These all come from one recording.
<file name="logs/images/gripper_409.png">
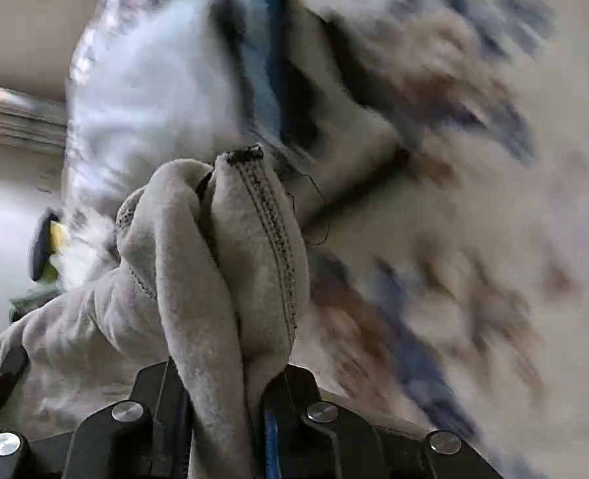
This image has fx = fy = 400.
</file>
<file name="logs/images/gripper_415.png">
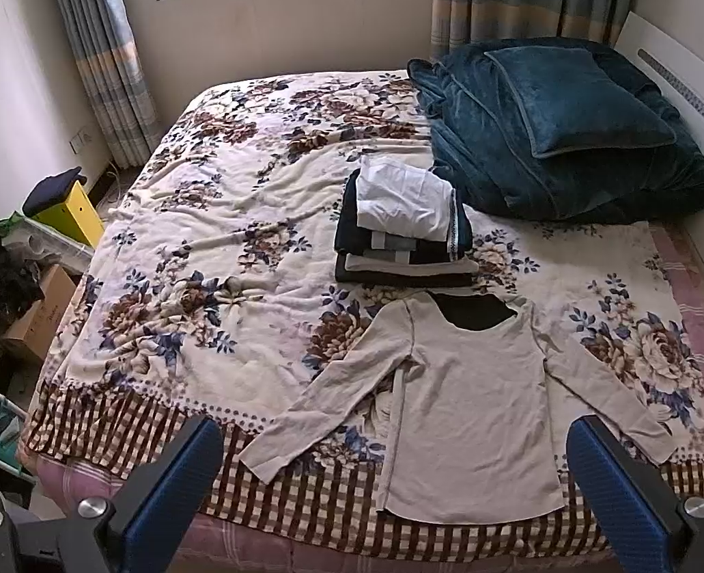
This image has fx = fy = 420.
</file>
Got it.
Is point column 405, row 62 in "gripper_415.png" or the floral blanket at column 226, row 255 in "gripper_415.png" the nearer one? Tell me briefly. That would be the floral blanket at column 226, row 255 in "gripper_415.png".
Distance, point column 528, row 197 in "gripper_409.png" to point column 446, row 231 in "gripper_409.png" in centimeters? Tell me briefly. Roughly 6 cm.
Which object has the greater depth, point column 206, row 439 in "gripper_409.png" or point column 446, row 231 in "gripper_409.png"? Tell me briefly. Point column 446, row 231 in "gripper_409.png" is more distant.
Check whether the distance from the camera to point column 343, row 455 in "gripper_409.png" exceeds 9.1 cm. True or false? False
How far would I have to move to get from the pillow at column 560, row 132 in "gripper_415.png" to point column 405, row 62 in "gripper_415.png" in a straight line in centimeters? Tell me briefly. It's about 125 cm.
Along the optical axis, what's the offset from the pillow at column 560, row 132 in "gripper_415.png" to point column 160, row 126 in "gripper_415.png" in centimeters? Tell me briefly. It's 139 cm farther away.
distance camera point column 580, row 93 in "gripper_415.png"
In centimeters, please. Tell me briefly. Depth: 88 cm.
